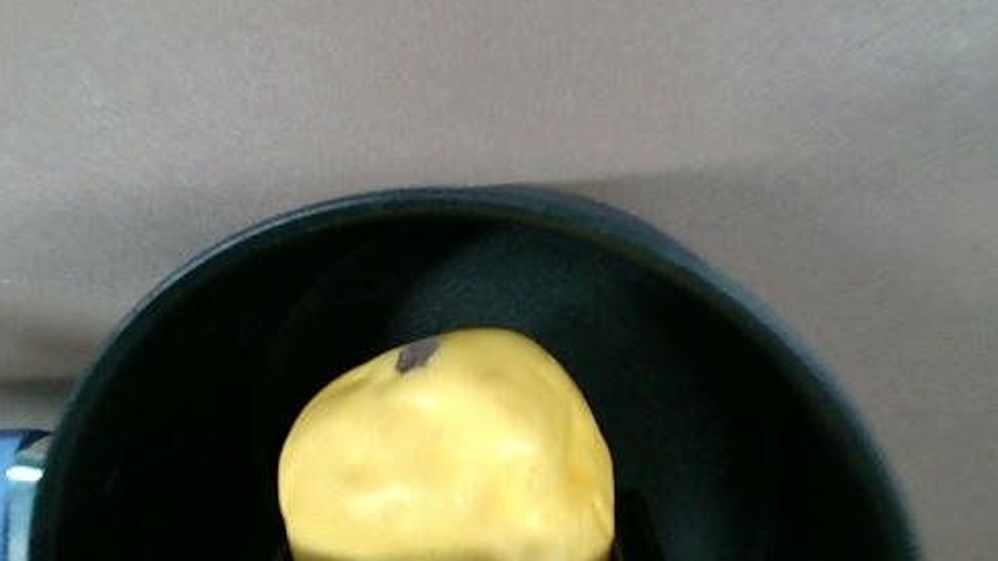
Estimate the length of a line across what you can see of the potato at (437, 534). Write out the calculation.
Actual size ≈ 5.4 cm
Opposite edges: (290, 545), (613, 521)
Size in the image = sqrt((613 - 290)^2 + (545 - 521)^2) = 324 px
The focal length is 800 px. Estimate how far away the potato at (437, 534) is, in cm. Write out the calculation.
Depth = focal length * actual size / size in the image = 800 * 5.4 / 324 = 13.3 cm
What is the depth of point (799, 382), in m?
0.16
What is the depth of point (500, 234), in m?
0.21
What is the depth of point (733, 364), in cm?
20.6
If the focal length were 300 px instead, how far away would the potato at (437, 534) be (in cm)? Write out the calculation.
Depth = focal length * actual size / size in the image = 300 * 5.4 / 324 = 5.0 cm
